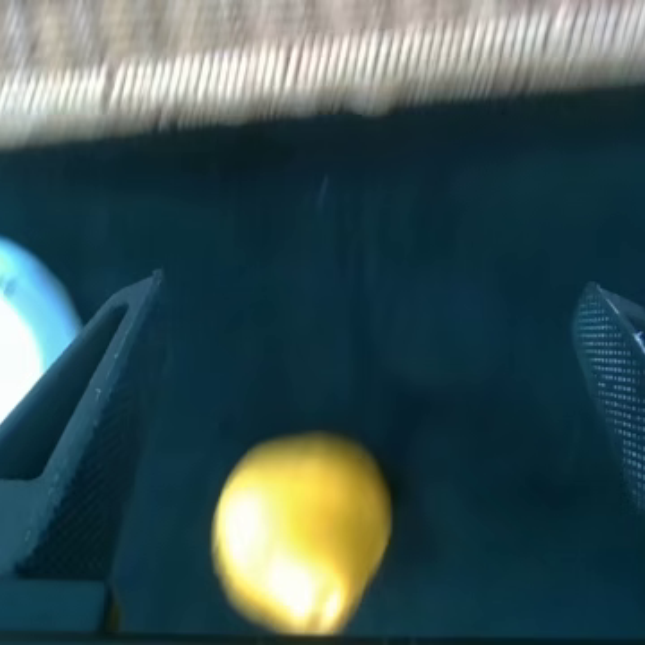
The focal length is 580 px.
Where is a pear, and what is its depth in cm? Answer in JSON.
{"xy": [303, 527], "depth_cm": 21.4}
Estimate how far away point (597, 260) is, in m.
0.239
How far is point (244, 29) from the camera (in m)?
0.223
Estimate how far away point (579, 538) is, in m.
0.267
